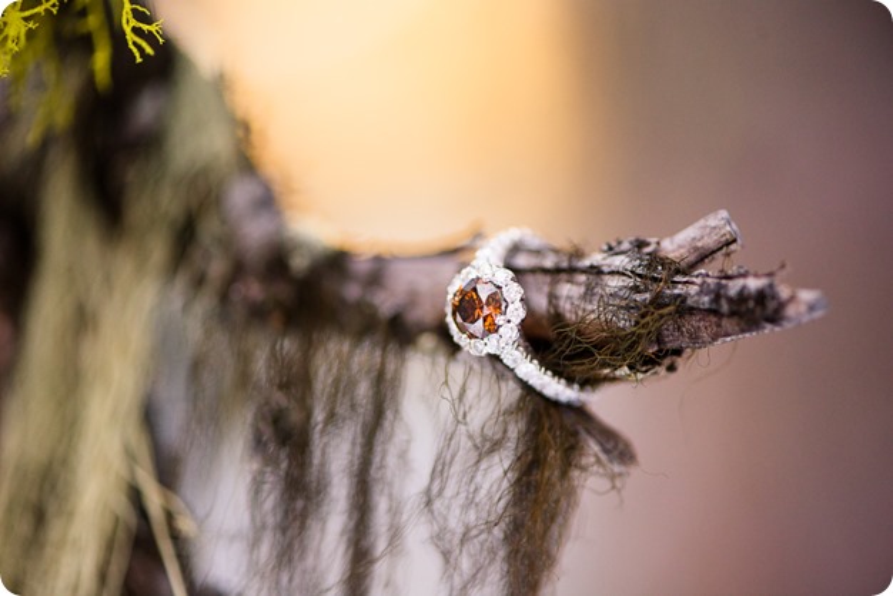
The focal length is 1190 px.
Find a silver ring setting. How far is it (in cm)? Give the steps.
Position in the image: (501, 315)
Opposite edges: (475, 254), (555, 401)
Span in the image = sqrt((555 - 475)^2 + (401 - 254)^2) = 167 px
Real span: about 1.9 cm
Depth = focal length * real span / span in the image = 1190 * 1.9 / 167 = 13.5 cm
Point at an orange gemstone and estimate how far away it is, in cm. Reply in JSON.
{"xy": [478, 308], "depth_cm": 13.2}
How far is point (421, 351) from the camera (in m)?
0.155
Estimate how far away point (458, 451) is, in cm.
14.9
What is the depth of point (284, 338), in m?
0.165
